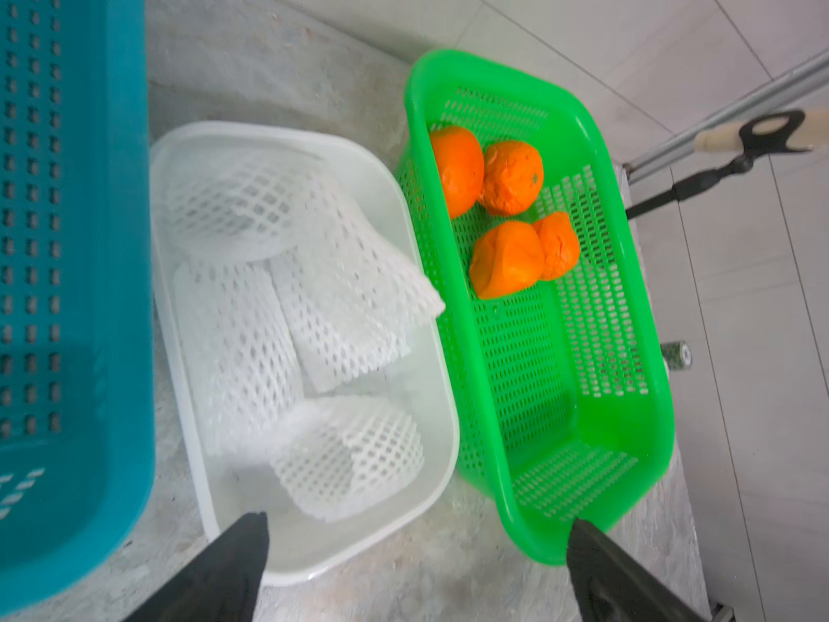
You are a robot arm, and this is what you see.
Toward which side of the frame must the blue basket seen at (x=48, y=361) be moved to get to the green basket seen at (x=556, y=368)? Say left or right. right
To reach the orange seen at (x=455, y=143), does the blue basket seen at (x=48, y=361) need to go left or right, judging by the image? right
With respect to the camera, is the blue basket seen at (x=48, y=361) moved farther or closer when it's brought to the green basket seen at (x=556, y=368)? farther
To put the orange seen at (x=455, y=143) at the green basket seen at (x=556, y=368), which way in the frame must it move? Answer with up or down. down
What depth direction, closer to the camera or farther from it, takes the blue basket seen at (x=48, y=361) to the orange seen at (x=455, y=143)? farther
